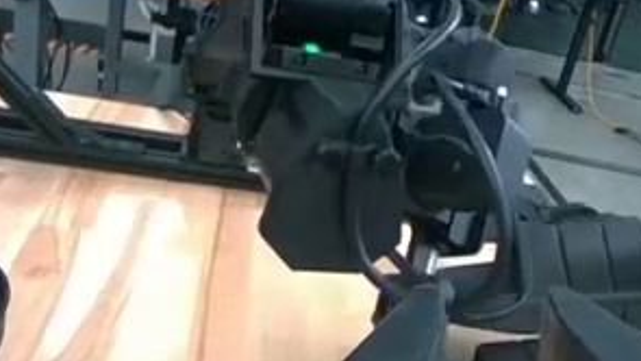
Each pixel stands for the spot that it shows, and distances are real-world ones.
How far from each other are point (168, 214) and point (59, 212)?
0.09 m

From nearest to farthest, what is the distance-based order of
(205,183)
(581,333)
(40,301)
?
(581,333) < (40,301) < (205,183)

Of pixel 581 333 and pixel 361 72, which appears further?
pixel 361 72

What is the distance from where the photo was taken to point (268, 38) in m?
0.34

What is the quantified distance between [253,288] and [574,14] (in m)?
4.83

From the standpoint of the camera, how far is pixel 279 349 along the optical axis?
519mm

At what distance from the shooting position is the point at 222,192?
28.70 inches

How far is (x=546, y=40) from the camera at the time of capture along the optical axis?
5.08m

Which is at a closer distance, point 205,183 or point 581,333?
point 581,333

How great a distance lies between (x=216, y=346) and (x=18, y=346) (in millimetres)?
122

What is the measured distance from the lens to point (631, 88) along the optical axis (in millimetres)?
5140

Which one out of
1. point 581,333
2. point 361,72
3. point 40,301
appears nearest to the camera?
point 581,333

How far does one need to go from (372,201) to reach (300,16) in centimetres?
9.6

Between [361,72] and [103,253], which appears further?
[103,253]

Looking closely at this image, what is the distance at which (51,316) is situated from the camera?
520mm

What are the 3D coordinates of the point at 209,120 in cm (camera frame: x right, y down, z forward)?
(-10.5, -5.9, 72.9)

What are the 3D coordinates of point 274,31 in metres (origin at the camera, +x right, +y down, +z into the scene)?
(-0.020, -0.069, 0.340)

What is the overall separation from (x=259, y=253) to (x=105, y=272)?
0.13 m

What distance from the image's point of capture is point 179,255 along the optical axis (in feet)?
2.01

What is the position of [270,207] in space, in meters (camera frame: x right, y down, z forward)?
(-0.020, 0.011, 0.307)

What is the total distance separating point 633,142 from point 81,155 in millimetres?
4055

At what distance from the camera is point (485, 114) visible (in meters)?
0.35

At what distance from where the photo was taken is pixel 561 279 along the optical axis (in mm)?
350
